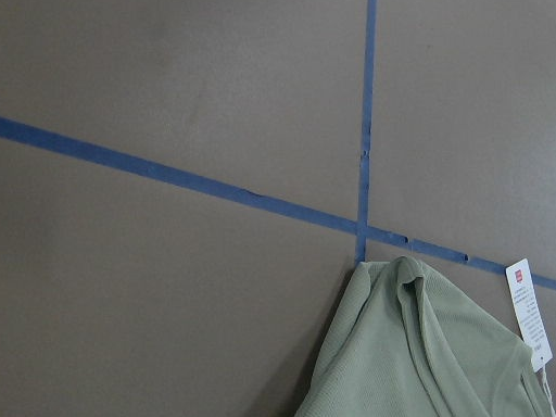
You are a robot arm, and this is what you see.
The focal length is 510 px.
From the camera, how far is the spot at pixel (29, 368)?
0.232 m.
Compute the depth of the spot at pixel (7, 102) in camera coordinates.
0.245 m.
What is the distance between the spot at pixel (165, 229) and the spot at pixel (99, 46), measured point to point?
0.111 m.
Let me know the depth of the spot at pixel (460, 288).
0.432 m.
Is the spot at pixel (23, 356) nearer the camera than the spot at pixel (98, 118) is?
Yes.
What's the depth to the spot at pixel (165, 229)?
0.283 m.
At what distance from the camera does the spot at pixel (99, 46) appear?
0.280 m.
